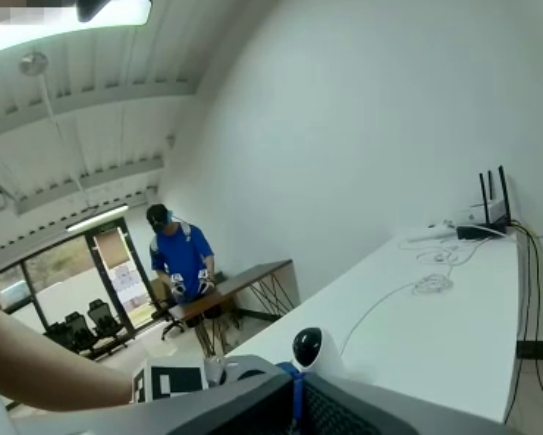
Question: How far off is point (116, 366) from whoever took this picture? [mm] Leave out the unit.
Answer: 2653

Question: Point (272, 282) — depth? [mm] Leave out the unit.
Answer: 1908

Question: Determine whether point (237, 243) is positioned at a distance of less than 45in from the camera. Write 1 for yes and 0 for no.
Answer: 0

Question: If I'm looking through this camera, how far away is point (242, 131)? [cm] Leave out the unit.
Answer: 180.3

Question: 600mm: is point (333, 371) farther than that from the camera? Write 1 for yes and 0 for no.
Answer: 0

